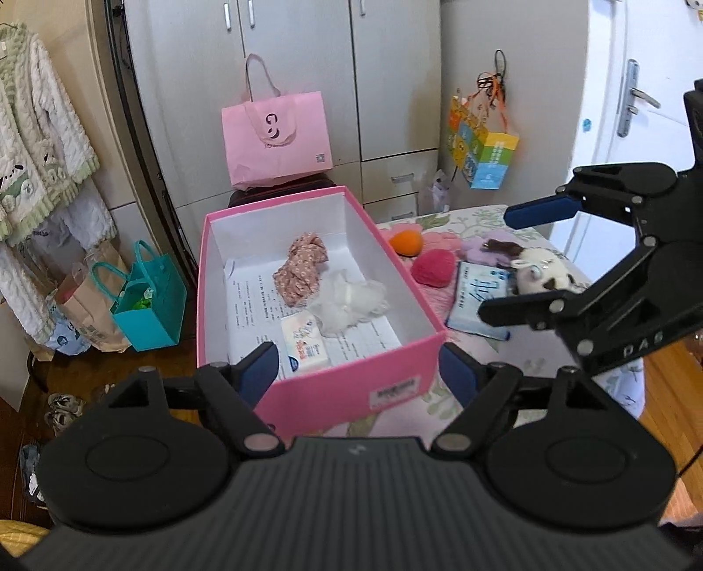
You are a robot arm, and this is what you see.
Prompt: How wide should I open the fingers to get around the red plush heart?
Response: 2.3 in

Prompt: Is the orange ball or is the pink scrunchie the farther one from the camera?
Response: the orange ball

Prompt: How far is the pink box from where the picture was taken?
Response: 18.1 in

